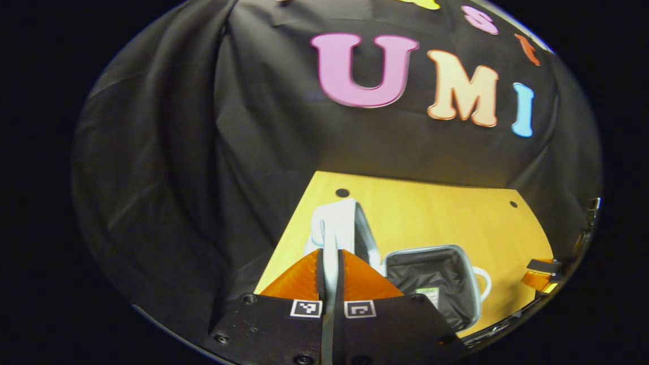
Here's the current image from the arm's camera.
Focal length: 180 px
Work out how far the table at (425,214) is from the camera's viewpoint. 555 millimeters
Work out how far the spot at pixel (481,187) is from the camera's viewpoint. 645 millimeters
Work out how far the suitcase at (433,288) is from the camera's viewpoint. 307 millimeters
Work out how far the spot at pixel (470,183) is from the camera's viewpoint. 646 millimeters
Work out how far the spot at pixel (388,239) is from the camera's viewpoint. 486 millimeters
